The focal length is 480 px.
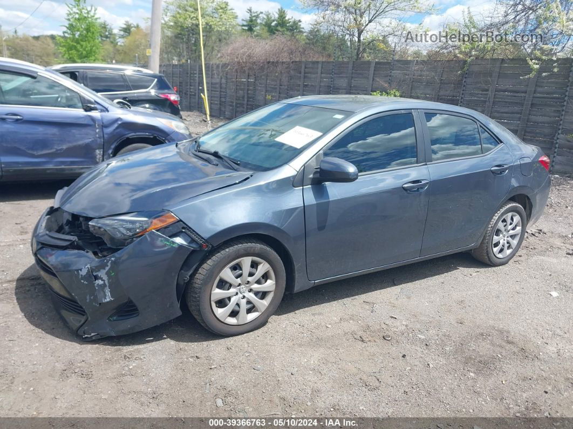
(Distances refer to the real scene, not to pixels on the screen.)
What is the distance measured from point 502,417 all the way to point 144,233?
2.41m

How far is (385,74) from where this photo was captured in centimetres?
1295

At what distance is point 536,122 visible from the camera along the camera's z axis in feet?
31.7

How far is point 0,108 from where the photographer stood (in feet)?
18.9

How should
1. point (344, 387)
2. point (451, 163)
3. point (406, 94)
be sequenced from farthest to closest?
point (406, 94) → point (451, 163) → point (344, 387)

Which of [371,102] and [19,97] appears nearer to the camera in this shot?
[371,102]

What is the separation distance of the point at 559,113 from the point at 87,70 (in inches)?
374

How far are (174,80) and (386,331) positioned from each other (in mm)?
22496

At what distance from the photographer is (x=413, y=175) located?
13.3 feet

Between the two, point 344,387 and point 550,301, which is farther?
point 550,301

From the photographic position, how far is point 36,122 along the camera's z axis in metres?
5.93

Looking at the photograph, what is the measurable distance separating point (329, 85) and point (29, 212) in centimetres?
1066

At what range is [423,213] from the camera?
4148mm

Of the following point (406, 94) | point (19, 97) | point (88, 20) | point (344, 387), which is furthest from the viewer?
point (88, 20)

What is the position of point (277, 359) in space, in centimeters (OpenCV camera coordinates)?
(-6, 97, 323)

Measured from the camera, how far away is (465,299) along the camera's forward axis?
4.32m

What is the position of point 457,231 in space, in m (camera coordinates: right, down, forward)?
(1.59, 0.16, 4.49)

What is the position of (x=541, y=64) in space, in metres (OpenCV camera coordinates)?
(5.04, -2.96, 9.53)

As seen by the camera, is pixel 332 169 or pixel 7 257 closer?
pixel 332 169

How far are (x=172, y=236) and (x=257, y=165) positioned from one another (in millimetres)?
946

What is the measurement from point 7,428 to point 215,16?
4689 centimetres

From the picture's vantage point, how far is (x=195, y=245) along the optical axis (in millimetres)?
3109

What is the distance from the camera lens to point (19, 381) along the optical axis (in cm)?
280
